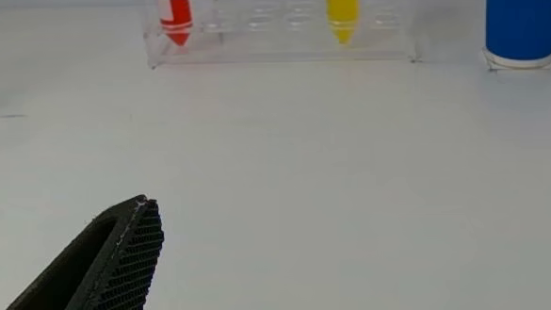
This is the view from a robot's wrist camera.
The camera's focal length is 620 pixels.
Find the depth of the spot at pixel 282,276.
Answer:
Around 32.1 cm.
please estimate depth for the spot at pixel 394,4
Answer:
Around 53.8 cm.
From the camera, how far is the spot at pixel 23,77?
Answer:
Around 57.5 cm.
depth of the spot at pixel 502,245
Answer:
Around 32.6 cm.
how far away is the spot at pixel 23,77 from the spot at pixel 282,276
Answer:
Around 36.1 cm.
